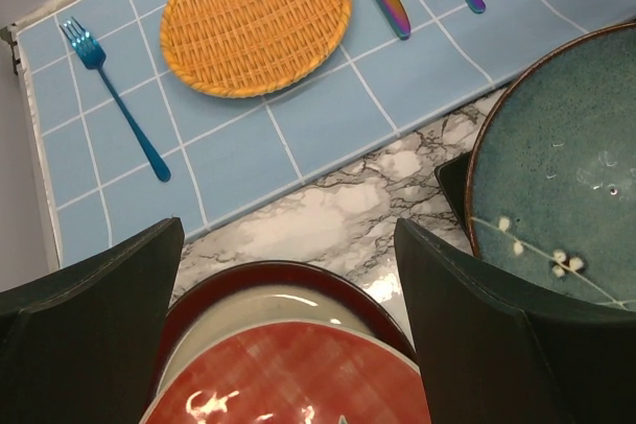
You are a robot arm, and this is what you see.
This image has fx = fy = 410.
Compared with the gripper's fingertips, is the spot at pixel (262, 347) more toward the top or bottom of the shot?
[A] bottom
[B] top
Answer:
[A]
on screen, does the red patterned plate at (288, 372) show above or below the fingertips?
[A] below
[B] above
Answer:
[A]
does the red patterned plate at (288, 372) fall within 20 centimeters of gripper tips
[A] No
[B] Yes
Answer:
[B]
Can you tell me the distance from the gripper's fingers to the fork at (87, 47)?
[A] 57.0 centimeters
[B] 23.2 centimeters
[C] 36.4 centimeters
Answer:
[C]
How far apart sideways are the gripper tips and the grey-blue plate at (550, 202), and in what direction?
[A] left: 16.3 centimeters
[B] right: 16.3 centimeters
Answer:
[B]
